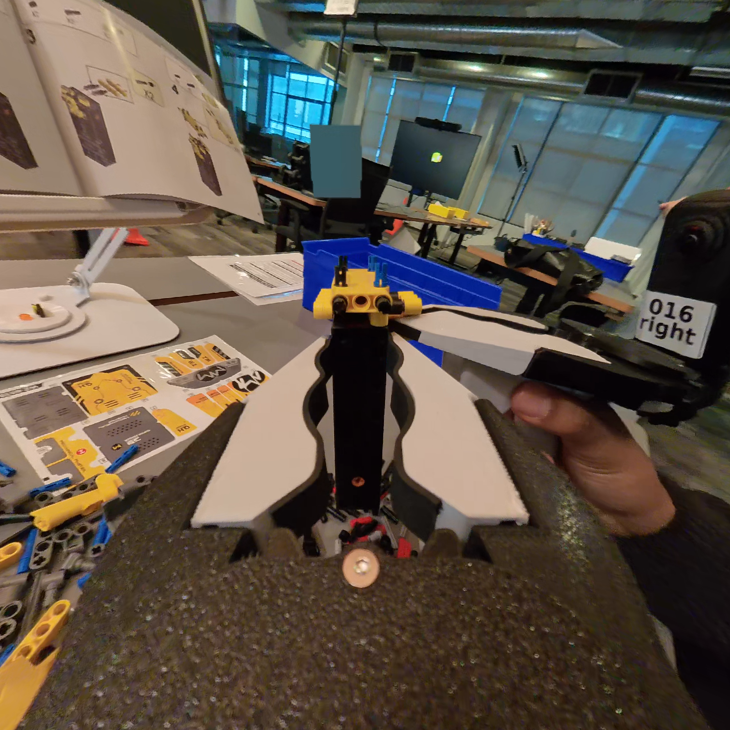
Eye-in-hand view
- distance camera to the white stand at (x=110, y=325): 34 cm
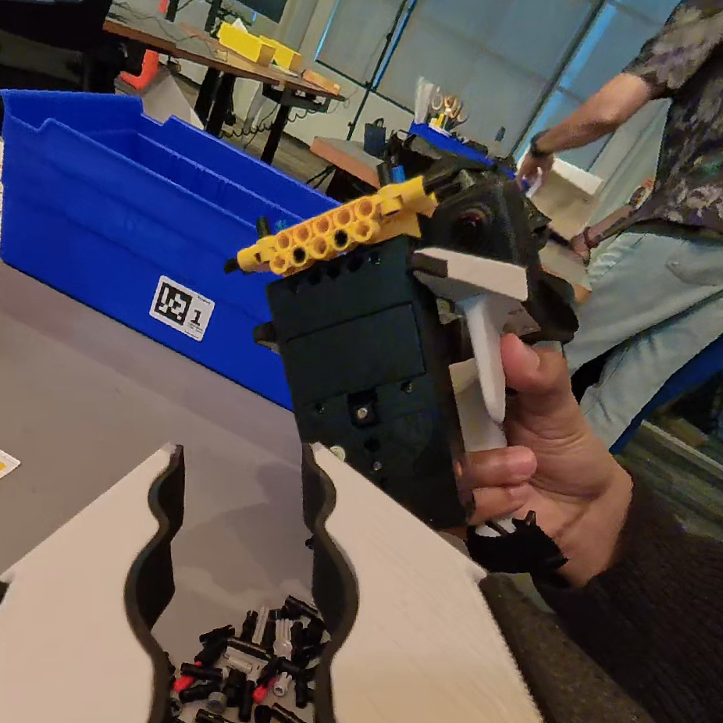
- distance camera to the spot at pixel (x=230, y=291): 42 cm
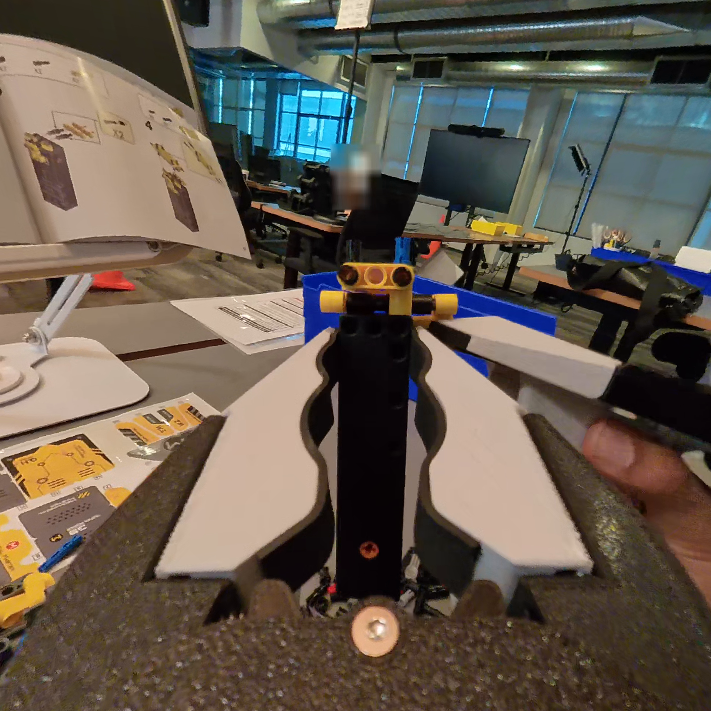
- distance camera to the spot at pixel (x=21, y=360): 41 cm
